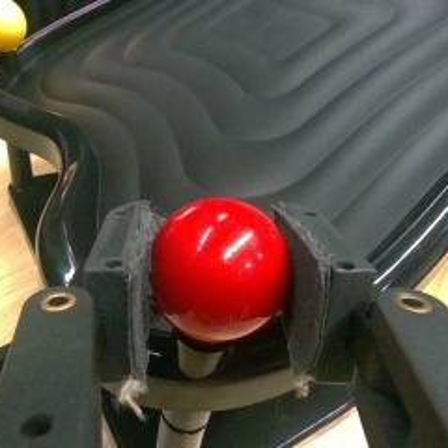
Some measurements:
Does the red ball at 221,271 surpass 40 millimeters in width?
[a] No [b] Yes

a

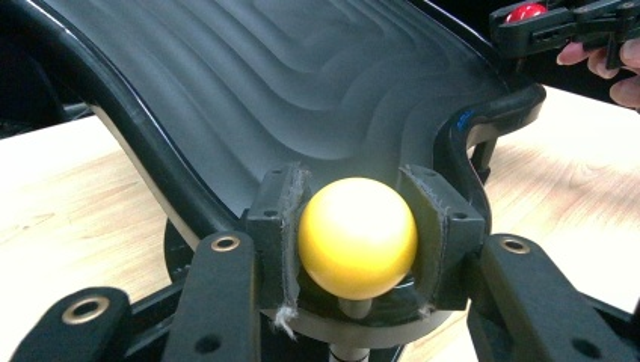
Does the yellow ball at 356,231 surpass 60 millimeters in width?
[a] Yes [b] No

b

